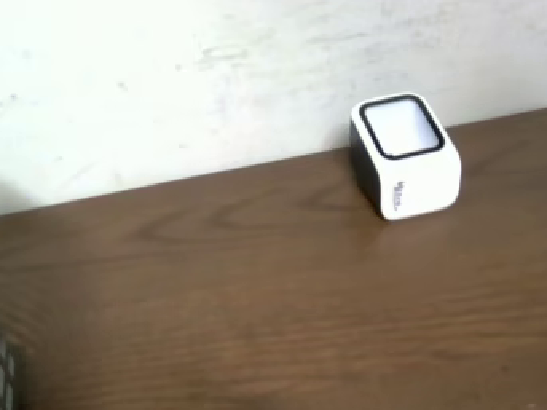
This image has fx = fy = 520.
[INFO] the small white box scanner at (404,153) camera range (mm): 533
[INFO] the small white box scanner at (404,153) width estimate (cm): 9.9
